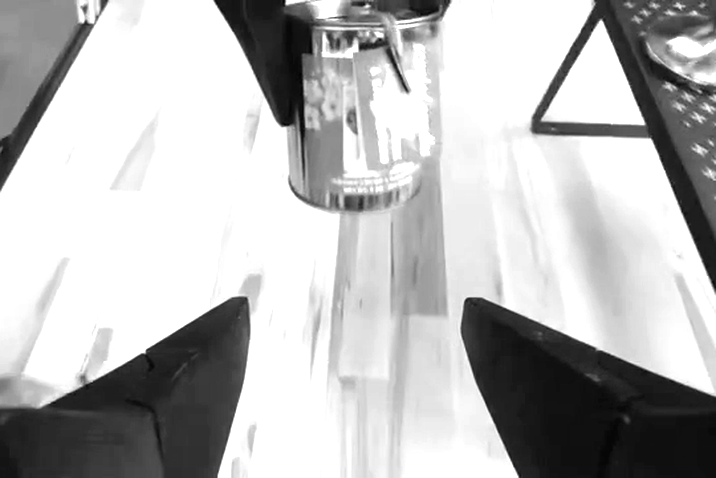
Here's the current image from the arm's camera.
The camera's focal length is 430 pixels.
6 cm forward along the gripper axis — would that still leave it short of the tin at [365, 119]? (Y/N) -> Y.
